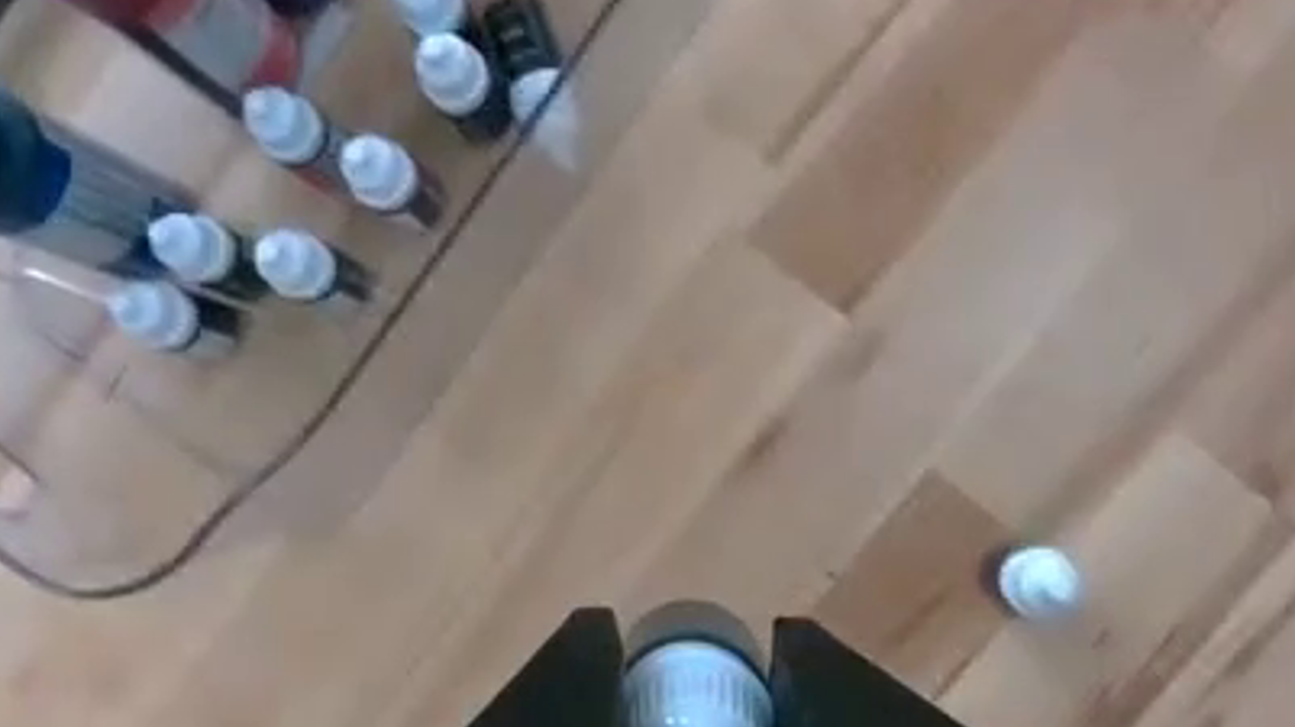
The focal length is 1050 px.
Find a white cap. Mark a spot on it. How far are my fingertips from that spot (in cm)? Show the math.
Where the fingertips would meet: pixel (718, 673), depth: about 11.0 cm
White cap: pixel (1041, 576), depth: about 25.4 cm
Forward = object depth - fingertip depth = 25.4 - 11.0 = 14.4 cm
Right of the fingertips: about 9.2 cm
Down from the fingertips: about 0.2 cm
Total distance = sqrt(forward^2 + right^2 + down^2) = sqrt(14.4^2 + 9.2^2 + 0.2^2) = 17.1 cm
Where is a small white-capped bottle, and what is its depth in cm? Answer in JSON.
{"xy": [308, 269], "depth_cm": 28.3}
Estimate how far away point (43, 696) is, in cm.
33.1
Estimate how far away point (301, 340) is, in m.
0.32
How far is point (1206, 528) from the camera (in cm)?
28.7
